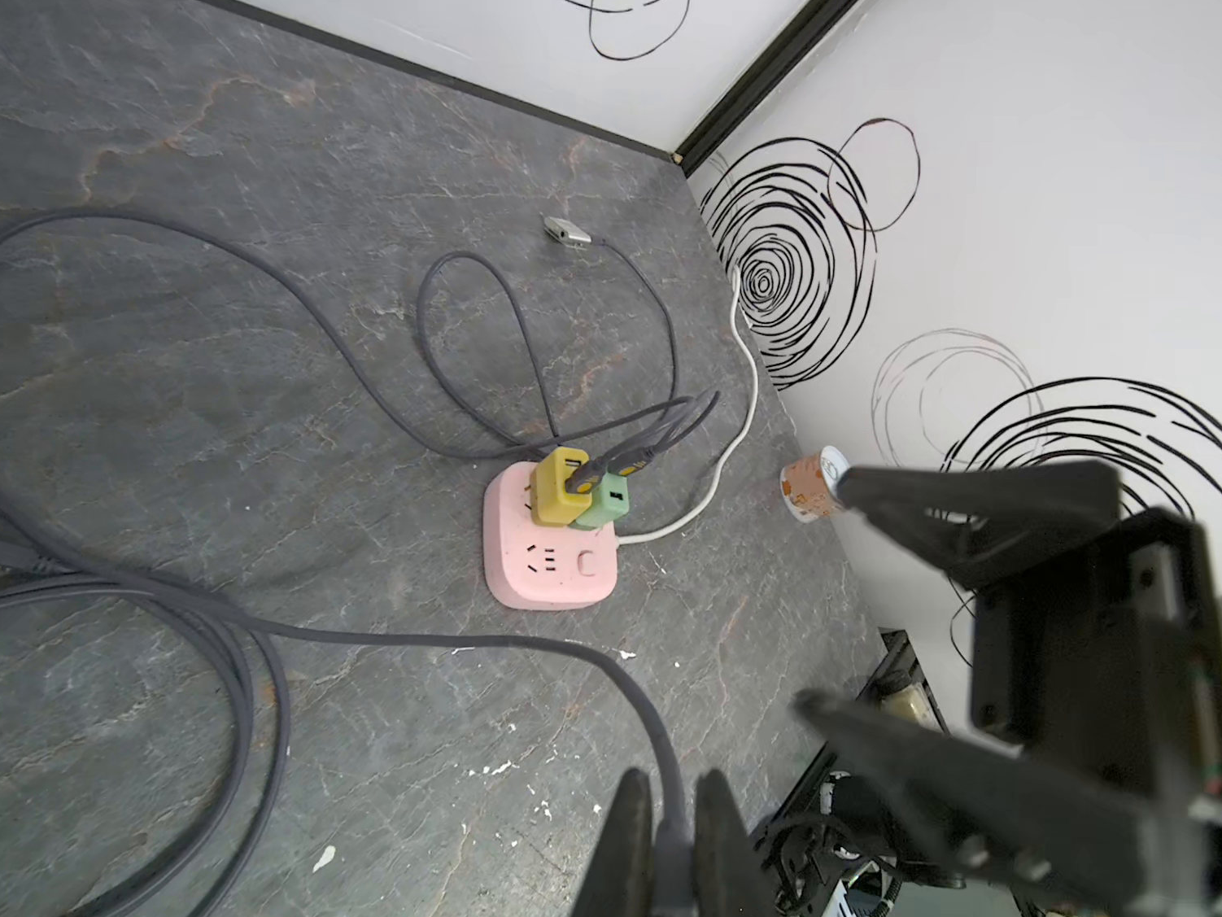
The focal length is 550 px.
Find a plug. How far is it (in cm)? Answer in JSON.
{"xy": [612, 501], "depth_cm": 38.3}
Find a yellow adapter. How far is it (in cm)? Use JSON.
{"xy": [558, 508], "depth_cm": 36.1}
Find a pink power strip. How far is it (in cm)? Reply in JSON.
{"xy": [547, 565], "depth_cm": 38.3}
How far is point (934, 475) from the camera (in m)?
0.171
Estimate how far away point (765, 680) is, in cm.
54.7
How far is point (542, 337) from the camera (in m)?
0.493
